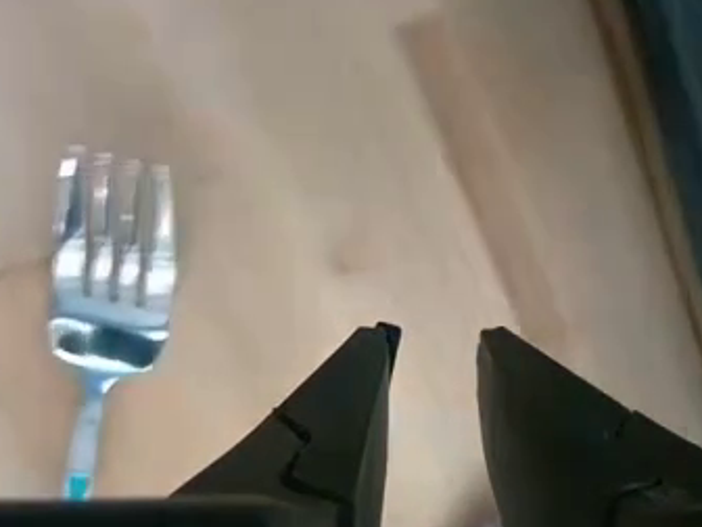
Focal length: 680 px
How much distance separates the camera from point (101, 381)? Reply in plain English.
I'd estimate 18.1cm.
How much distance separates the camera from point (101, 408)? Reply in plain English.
I'd estimate 18.5cm.
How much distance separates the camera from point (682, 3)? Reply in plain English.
I'd estimate 15.1cm.
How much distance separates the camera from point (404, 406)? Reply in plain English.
I'd estimate 19.1cm.
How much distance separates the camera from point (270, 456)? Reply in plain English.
I'd estimate 6.6cm.
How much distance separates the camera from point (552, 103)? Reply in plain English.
I'd estimate 16.0cm.
